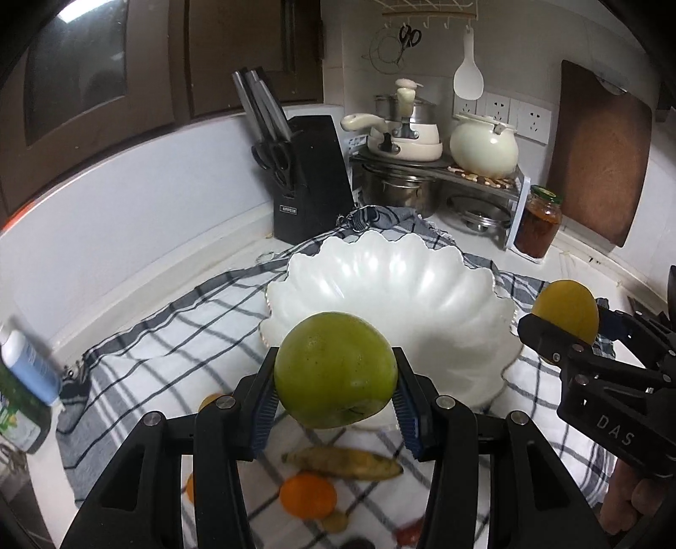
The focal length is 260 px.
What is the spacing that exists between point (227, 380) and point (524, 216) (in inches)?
23.68

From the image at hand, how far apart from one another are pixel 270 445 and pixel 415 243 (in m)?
0.319

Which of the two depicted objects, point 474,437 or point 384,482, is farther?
point 384,482

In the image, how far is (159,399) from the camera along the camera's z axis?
0.781 ft

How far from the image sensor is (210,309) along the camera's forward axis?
353 millimetres

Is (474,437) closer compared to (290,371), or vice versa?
(474,437)

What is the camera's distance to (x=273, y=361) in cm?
9.7

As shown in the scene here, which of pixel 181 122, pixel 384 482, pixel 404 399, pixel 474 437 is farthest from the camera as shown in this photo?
pixel 181 122

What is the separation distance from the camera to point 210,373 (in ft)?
0.895

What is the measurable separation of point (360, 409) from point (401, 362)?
26mm

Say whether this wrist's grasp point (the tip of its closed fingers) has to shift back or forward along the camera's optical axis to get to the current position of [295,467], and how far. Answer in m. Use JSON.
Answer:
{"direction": "forward", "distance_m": 0.065}

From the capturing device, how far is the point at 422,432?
0.061m

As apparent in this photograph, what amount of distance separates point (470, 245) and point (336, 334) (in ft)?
1.643

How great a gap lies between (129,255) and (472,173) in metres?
0.656

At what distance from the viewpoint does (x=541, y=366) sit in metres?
0.254

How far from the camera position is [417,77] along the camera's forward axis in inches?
19.46

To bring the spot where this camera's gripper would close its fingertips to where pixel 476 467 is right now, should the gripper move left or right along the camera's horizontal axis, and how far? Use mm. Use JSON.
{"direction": "right", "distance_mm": 34}

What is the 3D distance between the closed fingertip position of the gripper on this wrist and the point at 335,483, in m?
0.150

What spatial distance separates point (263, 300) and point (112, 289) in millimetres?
263

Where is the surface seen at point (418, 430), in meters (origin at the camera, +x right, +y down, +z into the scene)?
(0.024, 0.040, 0.063)

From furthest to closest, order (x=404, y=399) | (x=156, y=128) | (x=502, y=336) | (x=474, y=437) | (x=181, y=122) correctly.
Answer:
(x=181, y=122) → (x=156, y=128) → (x=502, y=336) → (x=404, y=399) → (x=474, y=437)

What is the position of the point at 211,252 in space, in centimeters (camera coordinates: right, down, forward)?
(-22.3, -6.1, 42.9)

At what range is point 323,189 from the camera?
444 mm

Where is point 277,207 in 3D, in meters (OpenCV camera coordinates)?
(-0.108, -0.148, 0.466)

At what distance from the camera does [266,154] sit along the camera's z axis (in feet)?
1.216

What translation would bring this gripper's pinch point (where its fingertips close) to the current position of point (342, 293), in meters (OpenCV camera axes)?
(0.010, -0.025, 0.228)
